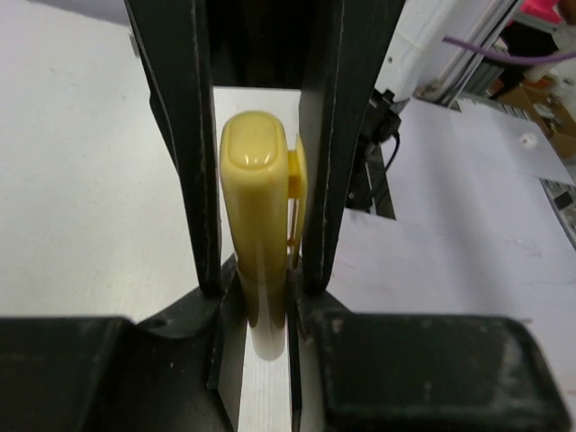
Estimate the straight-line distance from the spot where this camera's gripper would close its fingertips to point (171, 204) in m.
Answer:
0.321

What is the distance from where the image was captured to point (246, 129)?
0.076 meters

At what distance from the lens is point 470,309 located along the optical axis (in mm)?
485

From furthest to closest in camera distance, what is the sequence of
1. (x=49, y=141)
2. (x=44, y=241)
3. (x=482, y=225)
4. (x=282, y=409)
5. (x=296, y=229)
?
(x=482, y=225) > (x=49, y=141) > (x=44, y=241) > (x=282, y=409) > (x=296, y=229)

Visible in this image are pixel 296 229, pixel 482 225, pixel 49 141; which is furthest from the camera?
pixel 482 225

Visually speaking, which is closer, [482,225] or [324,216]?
[324,216]

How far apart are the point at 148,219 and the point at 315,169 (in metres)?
0.371

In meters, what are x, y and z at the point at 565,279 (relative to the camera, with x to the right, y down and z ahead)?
(0.472, 0.100, 0.580)

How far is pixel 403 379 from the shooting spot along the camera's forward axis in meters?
0.031

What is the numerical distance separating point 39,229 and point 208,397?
39.5cm

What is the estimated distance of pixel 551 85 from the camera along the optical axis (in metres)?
2.441

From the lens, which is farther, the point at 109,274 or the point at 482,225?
the point at 482,225

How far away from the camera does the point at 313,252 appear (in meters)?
0.095

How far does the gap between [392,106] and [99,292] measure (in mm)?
406

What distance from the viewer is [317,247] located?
93 mm

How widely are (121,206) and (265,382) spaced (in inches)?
10.16

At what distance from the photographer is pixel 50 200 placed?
0.398 meters

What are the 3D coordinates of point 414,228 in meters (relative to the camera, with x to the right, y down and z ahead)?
(0.206, 0.014, 0.545)

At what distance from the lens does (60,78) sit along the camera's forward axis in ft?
1.668

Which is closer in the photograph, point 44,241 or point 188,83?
point 188,83

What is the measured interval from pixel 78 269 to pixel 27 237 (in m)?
0.066

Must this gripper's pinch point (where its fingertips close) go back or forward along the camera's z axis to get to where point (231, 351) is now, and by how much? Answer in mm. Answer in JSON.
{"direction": "back", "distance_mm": 64}

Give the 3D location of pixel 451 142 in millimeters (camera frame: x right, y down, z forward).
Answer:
(347, -156, 717)

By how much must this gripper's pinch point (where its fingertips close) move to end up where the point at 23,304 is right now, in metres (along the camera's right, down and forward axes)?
(-0.238, 0.064, 0.180)

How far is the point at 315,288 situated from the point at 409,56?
1.322 ft

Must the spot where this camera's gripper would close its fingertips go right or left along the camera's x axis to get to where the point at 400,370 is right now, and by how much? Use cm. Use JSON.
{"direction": "right", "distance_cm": 1.6}

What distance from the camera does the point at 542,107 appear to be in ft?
7.800
